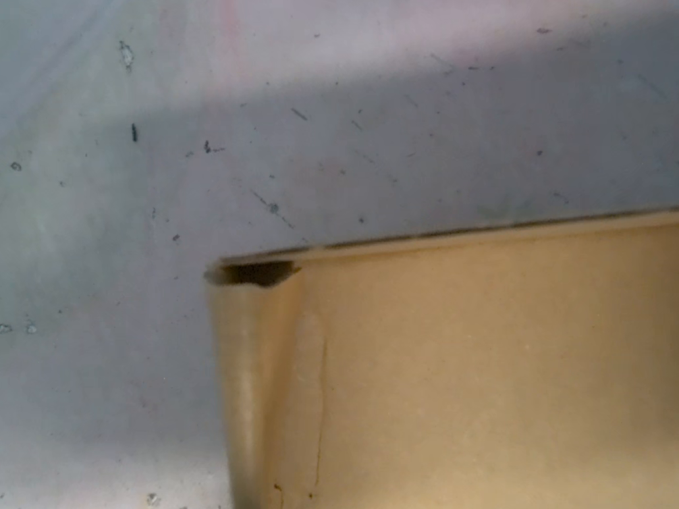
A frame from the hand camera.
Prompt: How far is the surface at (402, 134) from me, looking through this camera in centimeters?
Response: 14.5

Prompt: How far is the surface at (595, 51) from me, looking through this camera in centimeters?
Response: 15.3

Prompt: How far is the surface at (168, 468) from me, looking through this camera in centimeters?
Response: 12.7

